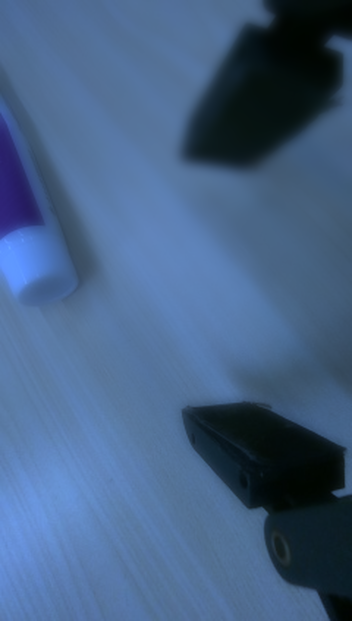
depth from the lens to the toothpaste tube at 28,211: 0.132 m.
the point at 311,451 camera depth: 0.066 m.
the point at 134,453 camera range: 0.135 m.
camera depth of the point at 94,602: 0.143 m.
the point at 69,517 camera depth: 0.150 m.
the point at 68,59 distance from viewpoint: 0.154 m.
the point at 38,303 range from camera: 0.142 m.
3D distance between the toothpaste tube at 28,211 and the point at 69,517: 0.142 m.
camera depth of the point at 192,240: 0.125 m.
